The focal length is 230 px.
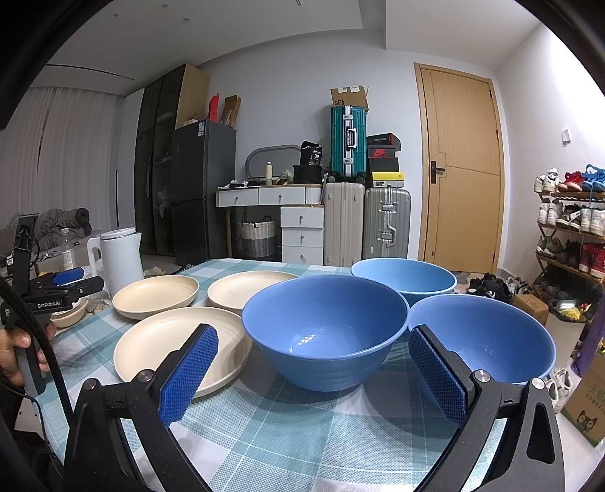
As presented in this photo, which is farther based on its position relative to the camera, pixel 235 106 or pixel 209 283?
pixel 235 106

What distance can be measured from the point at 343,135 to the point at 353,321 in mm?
1960

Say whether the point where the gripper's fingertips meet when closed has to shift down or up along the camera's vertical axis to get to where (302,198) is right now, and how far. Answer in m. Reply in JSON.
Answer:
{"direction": "up", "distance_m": 0.600}

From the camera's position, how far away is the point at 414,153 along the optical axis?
86.09 inches

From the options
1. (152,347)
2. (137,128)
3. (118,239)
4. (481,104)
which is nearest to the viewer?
(152,347)

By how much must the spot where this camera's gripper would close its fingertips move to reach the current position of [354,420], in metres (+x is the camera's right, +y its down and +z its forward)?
(0.042, 0.135, 0.074)

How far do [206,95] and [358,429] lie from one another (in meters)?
3.797

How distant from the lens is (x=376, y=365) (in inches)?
8.56

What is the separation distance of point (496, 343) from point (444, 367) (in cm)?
26.5

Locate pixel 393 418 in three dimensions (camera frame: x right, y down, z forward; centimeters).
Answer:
(8.6, 17.3, 20.1)

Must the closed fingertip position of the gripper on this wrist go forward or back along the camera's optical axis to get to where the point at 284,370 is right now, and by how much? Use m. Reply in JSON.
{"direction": "forward", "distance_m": 0.082}

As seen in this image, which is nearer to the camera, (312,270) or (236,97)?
(312,270)

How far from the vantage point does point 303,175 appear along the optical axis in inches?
80.82

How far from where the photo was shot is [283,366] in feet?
0.676

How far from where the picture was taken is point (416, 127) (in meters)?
2.092

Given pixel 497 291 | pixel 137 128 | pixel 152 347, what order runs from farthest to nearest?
pixel 137 128
pixel 497 291
pixel 152 347

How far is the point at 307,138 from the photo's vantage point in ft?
7.902

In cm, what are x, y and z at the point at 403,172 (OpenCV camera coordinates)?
(97.6, -97.1, 228.1)

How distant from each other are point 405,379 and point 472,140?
2.852 meters

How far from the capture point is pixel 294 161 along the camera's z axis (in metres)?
2.439

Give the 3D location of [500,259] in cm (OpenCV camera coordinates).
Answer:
(230.8, -1.0, 220.3)

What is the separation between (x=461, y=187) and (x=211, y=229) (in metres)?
2.832

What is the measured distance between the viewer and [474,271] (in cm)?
234.1

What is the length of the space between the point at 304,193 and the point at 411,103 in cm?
167.9

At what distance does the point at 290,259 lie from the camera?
7.359 feet

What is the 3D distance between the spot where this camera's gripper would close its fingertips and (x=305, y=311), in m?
0.224
